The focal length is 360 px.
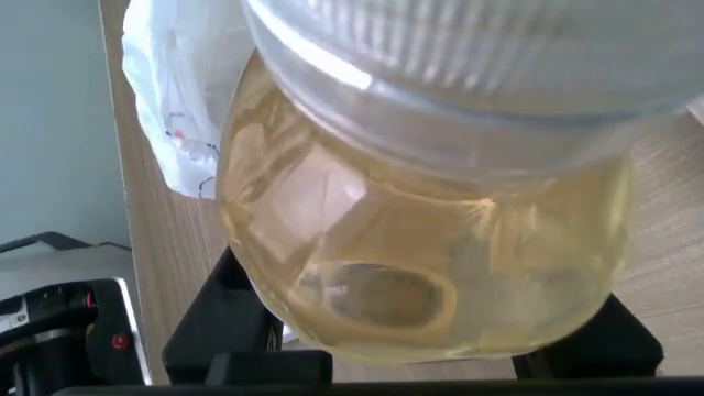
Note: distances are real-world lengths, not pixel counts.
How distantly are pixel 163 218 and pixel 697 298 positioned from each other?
0.517m

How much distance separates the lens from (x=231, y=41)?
0.380 m

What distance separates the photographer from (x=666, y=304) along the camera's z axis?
37.2 cm

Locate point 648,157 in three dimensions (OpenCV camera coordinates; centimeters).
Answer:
(28.7, -3.8, 34.3)

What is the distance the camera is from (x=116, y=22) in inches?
16.88

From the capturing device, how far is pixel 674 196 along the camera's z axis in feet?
1.138

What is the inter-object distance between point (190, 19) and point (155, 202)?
17.2cm

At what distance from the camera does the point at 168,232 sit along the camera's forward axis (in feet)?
1.068

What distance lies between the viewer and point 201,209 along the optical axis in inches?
13.56

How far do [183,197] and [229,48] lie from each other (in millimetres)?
163

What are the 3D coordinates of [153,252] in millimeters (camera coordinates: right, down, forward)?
(-172, 48, 314)

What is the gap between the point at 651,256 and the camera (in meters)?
0.375

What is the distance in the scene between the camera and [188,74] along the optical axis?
0.316 metres

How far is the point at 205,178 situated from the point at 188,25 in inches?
5.46

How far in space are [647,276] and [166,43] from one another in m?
0.517

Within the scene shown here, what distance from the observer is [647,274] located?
38.2 cm

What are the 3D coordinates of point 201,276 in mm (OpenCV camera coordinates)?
(-130, 70, 315)
